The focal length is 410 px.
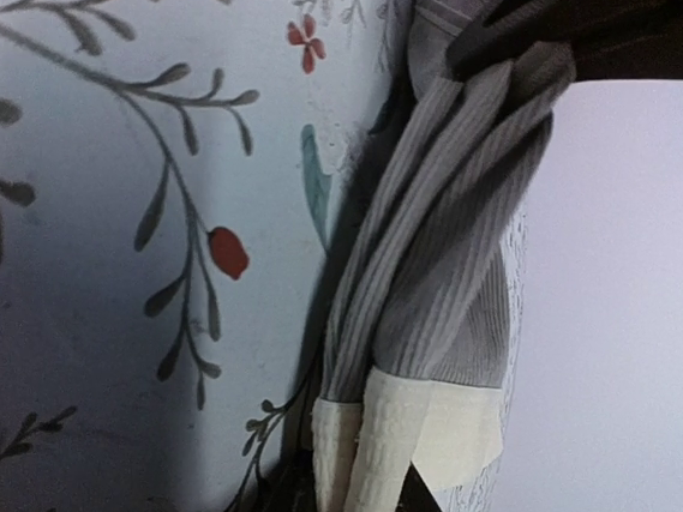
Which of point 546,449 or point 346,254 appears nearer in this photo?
point 346,254

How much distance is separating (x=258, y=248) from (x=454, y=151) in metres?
0.049

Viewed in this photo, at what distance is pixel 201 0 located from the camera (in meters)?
0.060

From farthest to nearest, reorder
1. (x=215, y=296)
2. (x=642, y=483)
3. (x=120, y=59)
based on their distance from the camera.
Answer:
(x=642, y=483) > (x=215, y=296) > (x=120, y=59)

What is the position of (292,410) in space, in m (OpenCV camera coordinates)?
(-0.012, 0.036, 0.091)

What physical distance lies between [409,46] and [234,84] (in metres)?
0.094

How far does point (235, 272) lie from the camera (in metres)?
0.074

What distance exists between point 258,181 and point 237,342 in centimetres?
3.1

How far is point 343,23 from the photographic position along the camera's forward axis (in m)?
0.102

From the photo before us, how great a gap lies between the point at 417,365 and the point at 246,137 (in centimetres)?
5.3

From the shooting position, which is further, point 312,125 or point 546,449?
point 546,449

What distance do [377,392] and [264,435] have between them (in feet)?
0.100

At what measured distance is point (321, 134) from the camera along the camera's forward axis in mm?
96

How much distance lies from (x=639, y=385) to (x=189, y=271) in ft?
1.993

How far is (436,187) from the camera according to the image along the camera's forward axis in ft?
0.290

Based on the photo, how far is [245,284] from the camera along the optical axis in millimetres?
76

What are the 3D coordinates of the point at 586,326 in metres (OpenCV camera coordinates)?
(0.341, 0.099, 0.494)

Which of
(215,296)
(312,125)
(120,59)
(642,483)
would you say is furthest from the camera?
(642,483)

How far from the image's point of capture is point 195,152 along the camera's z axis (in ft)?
0.211

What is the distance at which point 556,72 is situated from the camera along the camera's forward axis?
0.082m

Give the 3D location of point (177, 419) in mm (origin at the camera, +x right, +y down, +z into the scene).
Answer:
(-28, 28, 62)

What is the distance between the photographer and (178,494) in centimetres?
6.1
